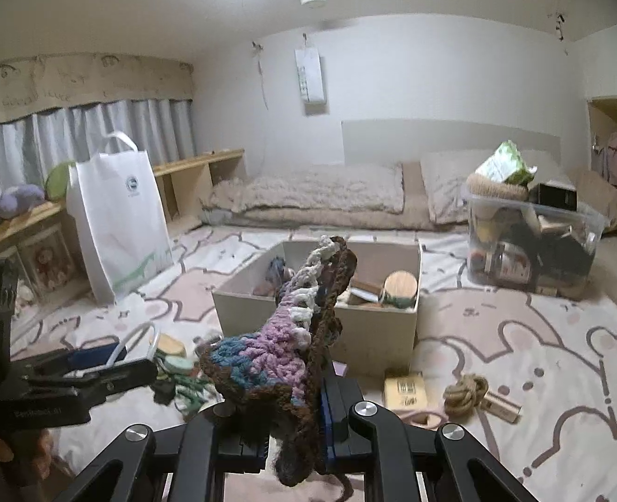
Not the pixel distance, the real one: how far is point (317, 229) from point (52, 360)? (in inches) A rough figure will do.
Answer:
39
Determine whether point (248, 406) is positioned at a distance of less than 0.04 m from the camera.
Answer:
No
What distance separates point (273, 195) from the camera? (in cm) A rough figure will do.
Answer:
112
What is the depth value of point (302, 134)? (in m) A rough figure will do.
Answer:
1.44
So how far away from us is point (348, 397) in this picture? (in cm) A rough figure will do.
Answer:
9
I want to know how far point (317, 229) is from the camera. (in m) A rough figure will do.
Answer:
1.09
